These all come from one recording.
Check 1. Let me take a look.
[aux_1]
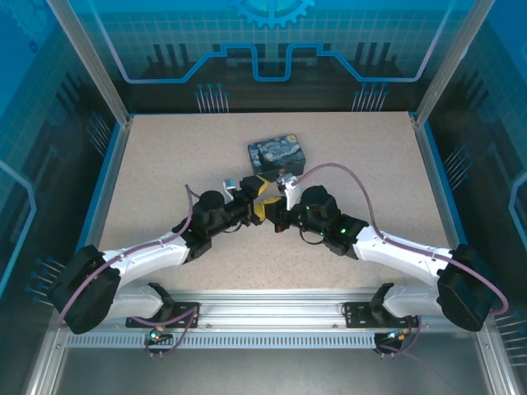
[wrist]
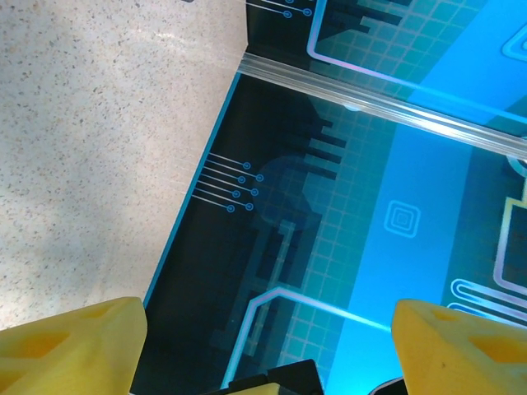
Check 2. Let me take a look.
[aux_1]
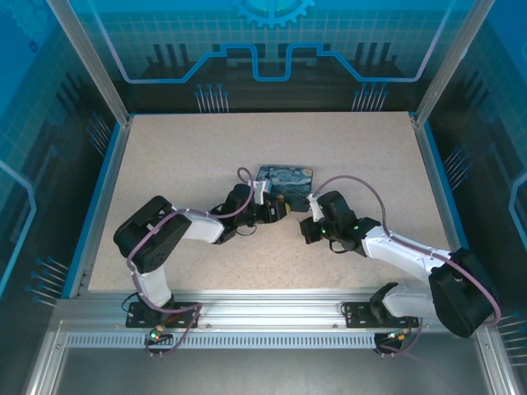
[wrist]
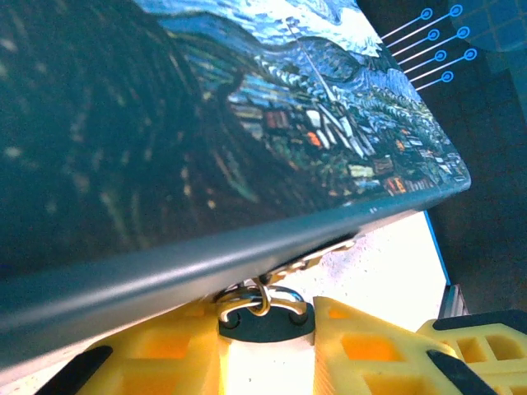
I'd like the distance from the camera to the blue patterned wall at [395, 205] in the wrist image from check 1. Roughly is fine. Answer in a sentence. From where the picture was taken, the blue patterned wall at [395, 205] in the wrist image from check 1 is about 0.75 metres away.
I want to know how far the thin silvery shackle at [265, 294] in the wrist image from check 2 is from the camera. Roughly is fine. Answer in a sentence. The thin silvery shackle at [265, 294] in the wrist image from check 2 is at a depth of 0.08 metres.
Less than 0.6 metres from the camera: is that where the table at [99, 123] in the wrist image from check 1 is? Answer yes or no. Yes.
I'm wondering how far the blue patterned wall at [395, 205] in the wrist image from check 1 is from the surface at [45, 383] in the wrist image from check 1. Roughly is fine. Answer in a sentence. A straight line from the surface at [45, 383] in the wrist image from check 1 to the blue patterned wall at [395, 205] in the wrist image from check 1 would be 0.78 metres long.
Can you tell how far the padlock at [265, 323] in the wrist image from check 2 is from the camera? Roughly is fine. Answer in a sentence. From the lens, the padlock at [265, 323] in the wrist image from check 2 is about 0.08 metres away.
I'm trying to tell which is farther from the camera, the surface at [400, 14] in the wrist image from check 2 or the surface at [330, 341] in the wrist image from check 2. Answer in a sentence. Depth comparison of the surface at [400, 14] in the wrist image from check 2 and the surface at [330, 341] in the wrist image from check 2: the farther is the surface at [400, 14] in the wrist image from check 2.
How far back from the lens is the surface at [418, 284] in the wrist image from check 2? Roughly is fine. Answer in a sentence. By my estimate, the surface at [418, 284] in the wrist image from check 2 is 0.42 metres from the camera.
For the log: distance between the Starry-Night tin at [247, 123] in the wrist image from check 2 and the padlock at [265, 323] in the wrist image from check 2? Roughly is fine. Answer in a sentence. The straight-line distance between the Starry-Night tin at [247, 123] in the wrist image from check 2 and the padlock at [265, 323] in the wrist image from check 2 is 0.05 metres.
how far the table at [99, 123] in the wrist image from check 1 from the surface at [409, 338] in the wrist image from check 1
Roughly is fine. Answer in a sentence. The table at [99, 123] in the wrist image from check 1 and the surface at [409, 338] in the wrist image from check 1 are 0.32 metres apart.
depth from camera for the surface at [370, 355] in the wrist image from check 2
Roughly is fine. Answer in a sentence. The surface at [370, 355] in the wrist image from check 2 lies at roughly 0.07 metres from the camera.
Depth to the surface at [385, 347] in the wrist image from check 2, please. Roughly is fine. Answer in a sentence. The z-distance from the camera to the surface at [385, 347] in the wrist image from check 2 is 0.07 metres.
